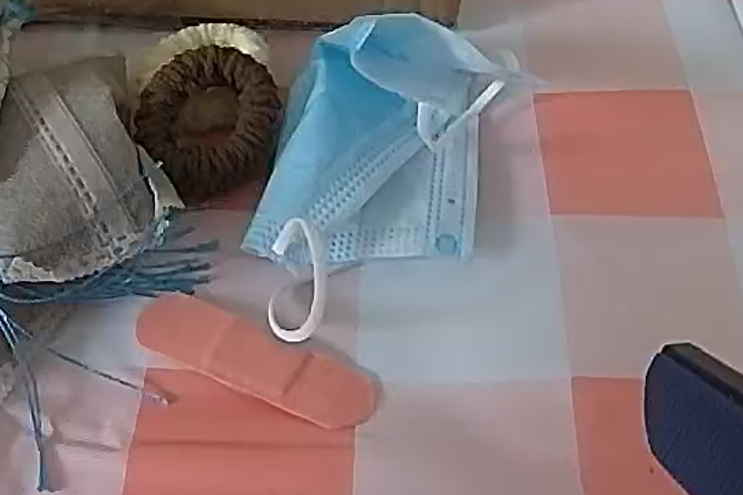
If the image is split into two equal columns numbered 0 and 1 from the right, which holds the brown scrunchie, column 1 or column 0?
column 1
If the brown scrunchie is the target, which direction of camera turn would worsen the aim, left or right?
right
